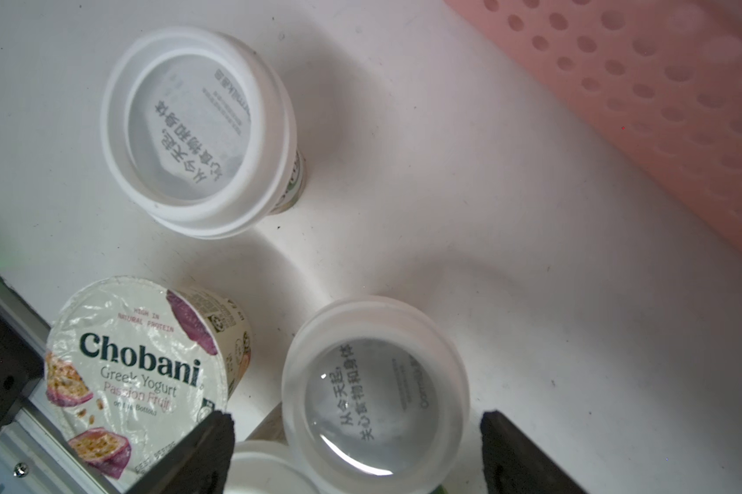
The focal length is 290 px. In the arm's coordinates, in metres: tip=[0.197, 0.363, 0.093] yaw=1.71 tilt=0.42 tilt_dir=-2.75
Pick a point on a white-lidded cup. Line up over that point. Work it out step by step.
White-lidded cup: pixel (374, 398)
Where the gripper would land: (353, 398)
Error right in the image ~ 0.008 m
Error up in the image ~ 0.000 m
Image right, in the arm's axes = (cos(yaw), sin(yaw)) = (cos(1.71), sin(1.71)) = (-0.139, 0.990)
Image up, in the arm's axes = (-sin(yaw), cos(yaw)) = (-0.990, -0.139)
Move = error right * image right + error up * image up = 0.008 * (-0.139, 0.990) + 0.000 * (-0.990, -0.139) = (-0.001, 0.008) m
New position = tip + move = (0.197, 0.363) + (-0.001, 0.008) = (0.196, 0.371) m
Distance to move = sqrt((-0.001)**2 + 0.008**2) = 0.008 m
Lined up already (within 0.02 m)? 0.008 < 0.02, so yes
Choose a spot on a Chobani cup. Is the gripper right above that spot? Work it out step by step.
Chobani cup: pixel (131, 376)
Where the gripper would land: (353, 398)
Error right in the image ~ -0.109 m
Error up in the image ~ -0.005 m (measured parallel to the ground, though from here the point appears above the landing spot)
Image right, in the arm's axes = (cos(yaw), sin(yaw)) = (cos(1.71), sin(1.71)) = (-0.139, 0.990)
Image up, in the arm's axes = (-sin(yaw), cos(yaw)) = (-0.990, -0.139)
Move = error right * image right + error up * image up = -0.109 * (-0.139, 0.990) + (-0.005) * (-0.990, -0.139) = (0.020, -0.107) m
New position = tip + move = (0.197, 0.363) + (0.020, -0.107) = (0.217, 0.256) m
Distance to move = sqrt(0.020**2 + (-0.107)**2) = 0.109 m
Lined up (within 0.02 m)? 0.109 >= 0.02, so no
